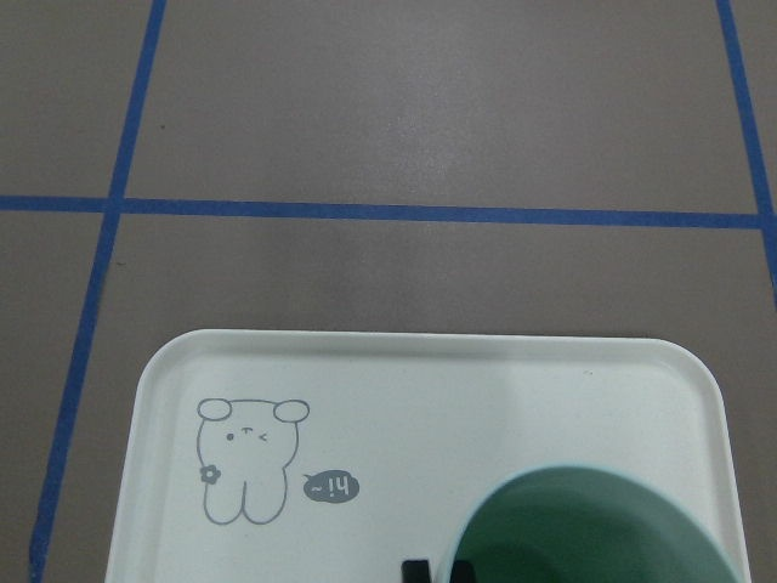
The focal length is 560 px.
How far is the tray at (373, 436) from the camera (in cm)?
29.1
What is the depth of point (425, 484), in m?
0.287
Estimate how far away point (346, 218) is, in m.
0.343
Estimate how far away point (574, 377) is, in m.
0.307
